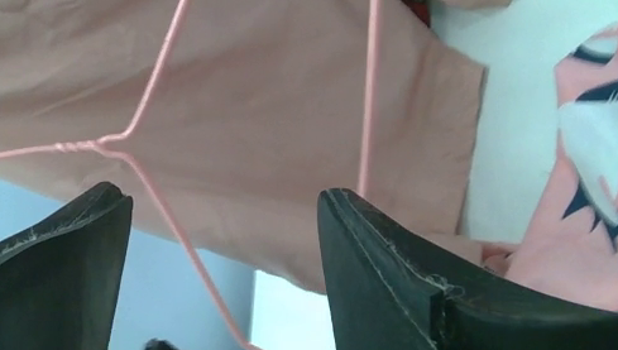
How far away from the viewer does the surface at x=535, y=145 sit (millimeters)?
422 millimeters
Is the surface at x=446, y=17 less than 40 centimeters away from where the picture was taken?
no
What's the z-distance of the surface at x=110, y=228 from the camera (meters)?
0.124 meters
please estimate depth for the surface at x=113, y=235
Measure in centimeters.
12.7 centimeters
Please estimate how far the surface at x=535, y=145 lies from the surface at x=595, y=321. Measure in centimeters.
40.2 centimeters
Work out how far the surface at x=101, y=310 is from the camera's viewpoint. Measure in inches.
4.6 inches
